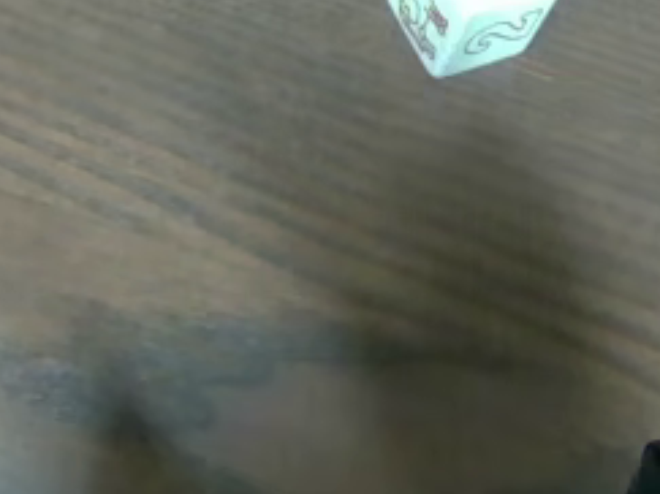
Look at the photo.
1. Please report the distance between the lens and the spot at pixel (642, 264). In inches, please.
8.8 inches
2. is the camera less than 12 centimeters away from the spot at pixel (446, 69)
Nope
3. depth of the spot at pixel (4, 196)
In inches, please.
7.9 inches
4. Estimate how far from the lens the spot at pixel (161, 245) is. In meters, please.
0.203 meters
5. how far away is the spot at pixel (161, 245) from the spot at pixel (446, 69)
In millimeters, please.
87 millimeters
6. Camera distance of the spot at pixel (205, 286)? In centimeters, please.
20.1 centimeters
